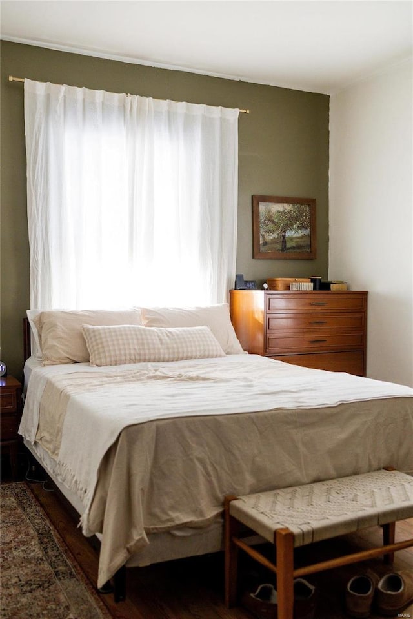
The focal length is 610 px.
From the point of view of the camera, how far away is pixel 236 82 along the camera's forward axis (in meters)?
4.73

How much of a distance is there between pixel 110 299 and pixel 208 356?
2.75 ft

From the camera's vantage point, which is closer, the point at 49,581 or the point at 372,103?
the point at 49,581

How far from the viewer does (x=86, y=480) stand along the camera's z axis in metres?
2.24

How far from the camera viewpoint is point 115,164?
4230 millimetres

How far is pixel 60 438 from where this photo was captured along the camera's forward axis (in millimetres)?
2711

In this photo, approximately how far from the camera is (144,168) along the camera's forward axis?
4316mm

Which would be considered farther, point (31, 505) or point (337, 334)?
point (337, 334)

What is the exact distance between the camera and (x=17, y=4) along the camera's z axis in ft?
11.3

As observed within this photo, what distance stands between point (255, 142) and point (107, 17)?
1.59 meters

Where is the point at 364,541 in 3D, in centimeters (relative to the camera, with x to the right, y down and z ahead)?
(68, 101, 266)

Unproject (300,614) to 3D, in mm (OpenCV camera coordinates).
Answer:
(300, 975, 1957)

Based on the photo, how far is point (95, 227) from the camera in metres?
4.15

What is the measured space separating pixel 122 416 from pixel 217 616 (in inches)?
29.0

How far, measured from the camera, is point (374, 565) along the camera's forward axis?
2445 millimetres

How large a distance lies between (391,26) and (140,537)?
3386 mm

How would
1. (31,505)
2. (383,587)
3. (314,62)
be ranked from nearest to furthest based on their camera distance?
(383,587)
(31,505)
(314,62)

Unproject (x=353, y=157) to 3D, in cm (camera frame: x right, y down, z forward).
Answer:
(118, -122, 489)

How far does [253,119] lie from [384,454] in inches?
122

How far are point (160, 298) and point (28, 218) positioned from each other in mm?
1048

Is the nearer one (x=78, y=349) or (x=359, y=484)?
(x=359, y=484)

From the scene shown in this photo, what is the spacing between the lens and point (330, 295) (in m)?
4.56

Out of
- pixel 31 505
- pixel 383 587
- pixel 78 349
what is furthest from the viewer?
pixel 78 349
